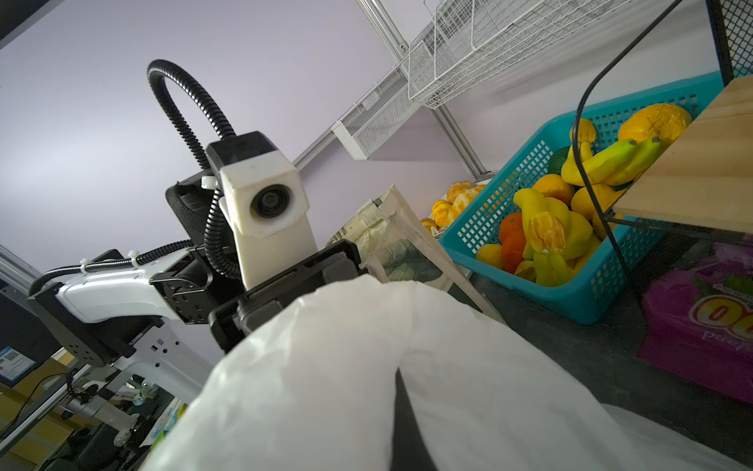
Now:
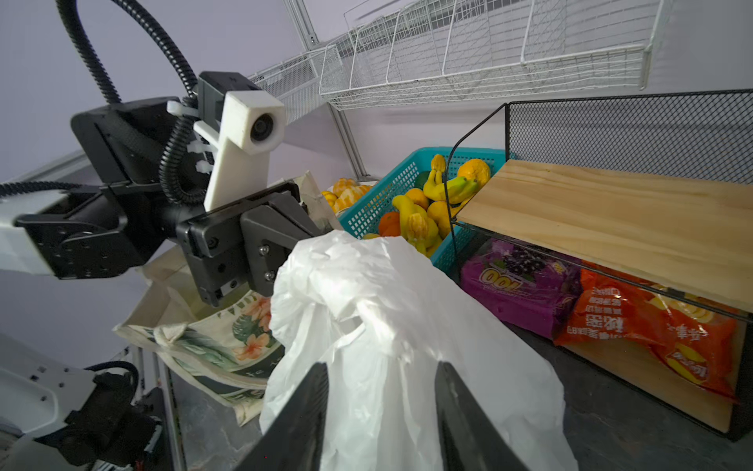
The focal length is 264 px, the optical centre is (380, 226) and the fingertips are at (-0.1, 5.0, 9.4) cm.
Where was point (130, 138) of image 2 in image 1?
[182, 215]
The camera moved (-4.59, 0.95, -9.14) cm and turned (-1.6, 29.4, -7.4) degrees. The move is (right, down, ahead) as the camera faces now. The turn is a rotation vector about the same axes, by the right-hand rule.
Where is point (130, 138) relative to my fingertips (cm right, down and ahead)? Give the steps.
Match in image 1: (182, 215)
Lens distortion: small
Without the rotation = (182, 215) rotated by (1.6, -29.4, 7.4) degrees = (-213, 128)
Disparity in x = -213 − 130 = -343 px
Pixels from centre = -213 − 380 = -593 px
Depth = (focal length × move right − pixels from centre × move ahead) / disparity = (264 × (-4.59) − (-593) × (-9.14)) / (-343) = (-1211.76 − 5420.02) / (-343) = -6631.78 / (-343) = 19.3 cm
Right of the camera ≈ -18.4 cm
Down from the camera ≈ -6.1 cm
From the fingertips = (right, down, depth) − fingertips = (-18.4, -6.1, 19.3) − (-0.1, 5.0, 9.4) = (-18.3, -11.1, 9.9) cm
Is that point where the fingertips would close? no
